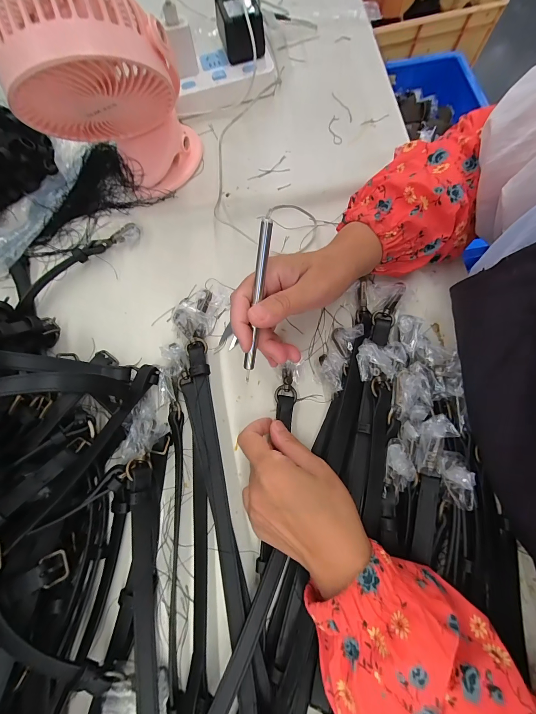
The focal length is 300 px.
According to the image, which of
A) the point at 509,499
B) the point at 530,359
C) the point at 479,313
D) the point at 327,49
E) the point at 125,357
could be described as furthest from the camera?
the point at 327,49

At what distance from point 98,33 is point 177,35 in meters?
0.197

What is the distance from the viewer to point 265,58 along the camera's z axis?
37.5cm

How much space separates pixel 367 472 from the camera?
273 millimetres

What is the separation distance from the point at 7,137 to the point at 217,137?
0.247 m

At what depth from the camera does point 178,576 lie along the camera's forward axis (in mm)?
275

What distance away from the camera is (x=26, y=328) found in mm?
281

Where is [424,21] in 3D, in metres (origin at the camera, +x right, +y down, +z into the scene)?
(0.436, -0.934, 0.824)

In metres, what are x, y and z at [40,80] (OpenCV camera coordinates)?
(-0.171, -0.208, 0.222)

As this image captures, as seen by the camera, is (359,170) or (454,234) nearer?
(454,234)

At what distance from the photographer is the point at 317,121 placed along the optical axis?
0.393 meters

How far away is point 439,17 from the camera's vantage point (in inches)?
32.40

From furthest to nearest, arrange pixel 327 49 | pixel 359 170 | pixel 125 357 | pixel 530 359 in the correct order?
1. pixel 327 49
2. pixel 359 170
3. pixel 125 357
4. pixel 530 359

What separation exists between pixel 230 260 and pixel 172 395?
0.560 ft

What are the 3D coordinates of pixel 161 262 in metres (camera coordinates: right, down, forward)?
(-0.128, -0.114, 0.357)

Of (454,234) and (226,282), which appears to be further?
(226,282)

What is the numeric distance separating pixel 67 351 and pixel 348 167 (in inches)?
15.57

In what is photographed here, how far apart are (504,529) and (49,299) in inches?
20.15

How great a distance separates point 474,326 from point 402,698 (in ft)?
0.839

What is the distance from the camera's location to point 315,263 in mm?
249

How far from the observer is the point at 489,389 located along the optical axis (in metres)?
0.233

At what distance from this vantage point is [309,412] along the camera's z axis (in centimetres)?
30.6
